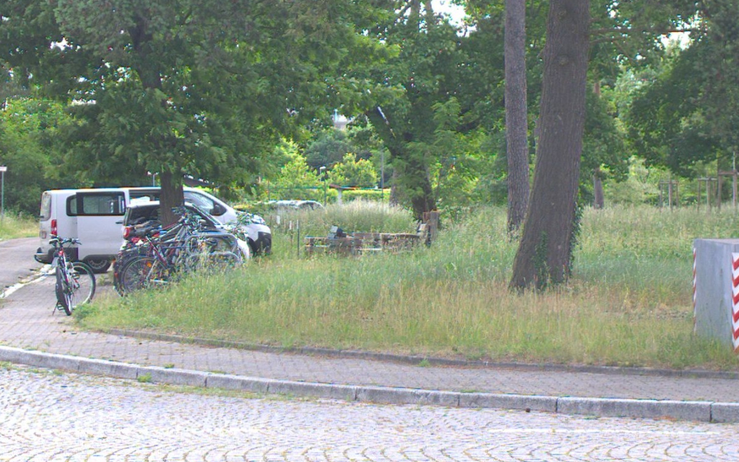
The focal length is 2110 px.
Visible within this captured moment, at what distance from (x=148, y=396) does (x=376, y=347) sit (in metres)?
3.26

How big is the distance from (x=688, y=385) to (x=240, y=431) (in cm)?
460

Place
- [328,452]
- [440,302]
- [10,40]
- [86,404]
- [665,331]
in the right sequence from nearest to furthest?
[328,452], [86,404], [665,331], [440,302], [10,40]

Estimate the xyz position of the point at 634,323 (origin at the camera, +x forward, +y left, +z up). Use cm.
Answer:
(2084, -260, -91)

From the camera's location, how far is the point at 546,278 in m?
25.5

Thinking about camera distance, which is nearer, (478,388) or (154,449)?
(154,449)

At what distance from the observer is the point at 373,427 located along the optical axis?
14.1 metres

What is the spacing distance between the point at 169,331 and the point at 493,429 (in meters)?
8.44

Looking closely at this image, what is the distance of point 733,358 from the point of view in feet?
57.1

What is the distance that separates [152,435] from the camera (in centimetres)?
1355

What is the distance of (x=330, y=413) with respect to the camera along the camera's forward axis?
51.0 feet

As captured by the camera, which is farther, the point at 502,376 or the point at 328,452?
the point at 502,376

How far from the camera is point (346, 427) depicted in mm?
14105

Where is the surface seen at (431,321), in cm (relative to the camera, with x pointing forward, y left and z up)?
(2057, -60, -87)

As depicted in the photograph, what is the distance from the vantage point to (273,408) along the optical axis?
15.9m

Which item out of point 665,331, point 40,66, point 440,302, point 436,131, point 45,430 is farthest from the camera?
point 436,131

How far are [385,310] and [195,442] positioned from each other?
10.9 m

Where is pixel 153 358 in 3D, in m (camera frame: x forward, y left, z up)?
(19.86, 2.03, -1.19)

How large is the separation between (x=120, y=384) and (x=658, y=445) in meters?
6.38

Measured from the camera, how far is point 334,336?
20.5 metres

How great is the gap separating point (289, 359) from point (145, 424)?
17.4 ft

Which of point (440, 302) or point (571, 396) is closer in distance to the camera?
point (571, 396)

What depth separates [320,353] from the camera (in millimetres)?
19709
